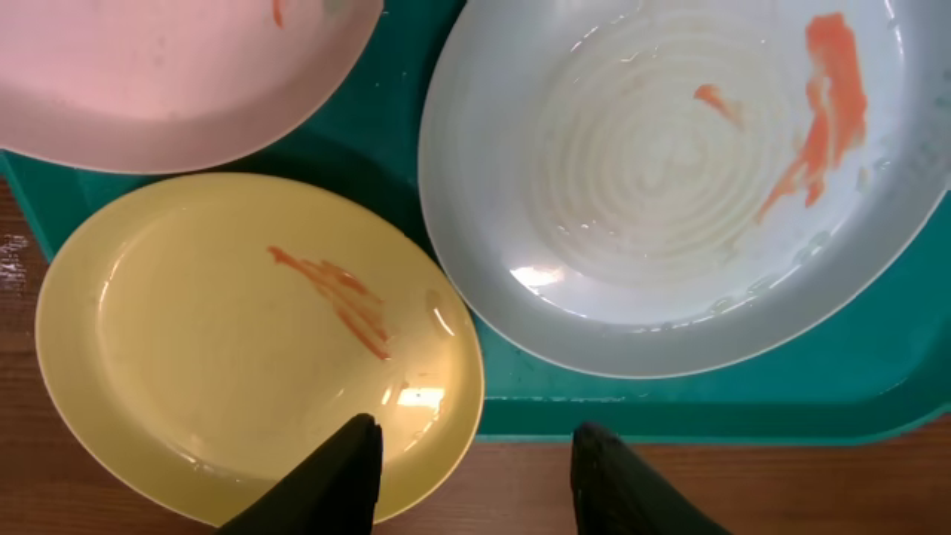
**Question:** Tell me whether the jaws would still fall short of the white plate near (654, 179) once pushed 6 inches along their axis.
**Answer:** no

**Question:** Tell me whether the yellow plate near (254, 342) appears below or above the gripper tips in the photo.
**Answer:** above

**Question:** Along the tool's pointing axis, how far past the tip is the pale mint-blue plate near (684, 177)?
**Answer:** 11.1 centimetres

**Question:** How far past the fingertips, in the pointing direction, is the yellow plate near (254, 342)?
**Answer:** 11.3 centimetres

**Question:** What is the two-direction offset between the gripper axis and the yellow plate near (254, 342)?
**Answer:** left by 10.2 centimetres / down by 5.6 centimetres

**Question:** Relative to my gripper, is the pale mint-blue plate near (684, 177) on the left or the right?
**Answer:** right

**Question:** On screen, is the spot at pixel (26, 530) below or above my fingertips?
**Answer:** below

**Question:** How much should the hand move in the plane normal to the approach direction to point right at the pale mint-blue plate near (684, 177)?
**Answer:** right by 8.0 centimetres / up by 2.2 centimetres

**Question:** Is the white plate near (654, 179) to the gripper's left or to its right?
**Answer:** right

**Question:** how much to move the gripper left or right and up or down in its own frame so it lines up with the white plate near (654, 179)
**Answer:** right by 6.9 centimetres / up by 2.2 centimetres

